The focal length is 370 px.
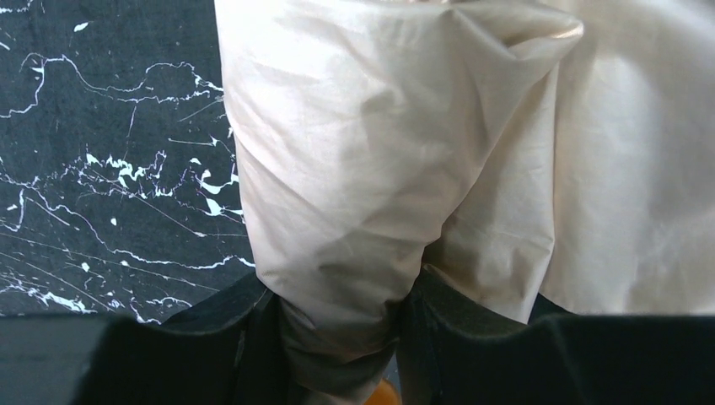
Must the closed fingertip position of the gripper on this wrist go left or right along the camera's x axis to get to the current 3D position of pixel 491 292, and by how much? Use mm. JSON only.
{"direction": "right", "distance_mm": 49}

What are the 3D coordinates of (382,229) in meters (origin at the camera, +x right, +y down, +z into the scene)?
(0.007, 0.006, 0.087)

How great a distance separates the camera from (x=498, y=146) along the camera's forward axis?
0.116 m

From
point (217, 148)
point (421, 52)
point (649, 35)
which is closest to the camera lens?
point (421, 52)

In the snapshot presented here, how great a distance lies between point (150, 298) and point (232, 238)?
8.1 cm

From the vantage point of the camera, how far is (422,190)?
8.6 centimetres

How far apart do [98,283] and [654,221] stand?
0.287m

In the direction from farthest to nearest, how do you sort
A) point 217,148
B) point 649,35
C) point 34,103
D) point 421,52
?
1. point 34,103
2. point 217,148
3. point 649,35
4. point 421,52

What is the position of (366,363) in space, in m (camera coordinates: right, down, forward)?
(0.005, 0.047, 0.110)

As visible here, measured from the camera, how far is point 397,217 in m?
0.087

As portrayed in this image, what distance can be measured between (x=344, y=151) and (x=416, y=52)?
0.025 m

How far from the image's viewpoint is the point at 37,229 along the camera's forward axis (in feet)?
0.770

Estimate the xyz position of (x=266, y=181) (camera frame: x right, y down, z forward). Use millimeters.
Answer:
(-21, -6, 89)

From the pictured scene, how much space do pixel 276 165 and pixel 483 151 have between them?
0.052 m

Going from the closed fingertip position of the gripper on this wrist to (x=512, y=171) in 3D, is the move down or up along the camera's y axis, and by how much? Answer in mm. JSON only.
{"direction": "up", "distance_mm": 29}

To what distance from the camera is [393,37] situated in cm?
7.3

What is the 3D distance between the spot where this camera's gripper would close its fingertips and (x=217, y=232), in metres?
0.077

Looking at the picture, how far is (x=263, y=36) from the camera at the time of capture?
0.258 feet

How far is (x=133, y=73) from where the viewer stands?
0.572ft

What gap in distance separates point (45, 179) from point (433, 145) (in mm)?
244

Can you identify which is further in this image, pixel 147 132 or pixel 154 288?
pixel 154 288

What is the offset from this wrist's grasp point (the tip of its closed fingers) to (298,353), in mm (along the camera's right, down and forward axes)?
(-13, 25, -45)

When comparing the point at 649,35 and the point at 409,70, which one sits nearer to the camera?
the point at 409,70

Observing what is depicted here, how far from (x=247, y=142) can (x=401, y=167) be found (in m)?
0.038

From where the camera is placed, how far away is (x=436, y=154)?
0.083 meters

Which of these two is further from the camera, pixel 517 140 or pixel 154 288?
pixel 154 288

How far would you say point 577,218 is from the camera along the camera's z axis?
11.9 centimetres
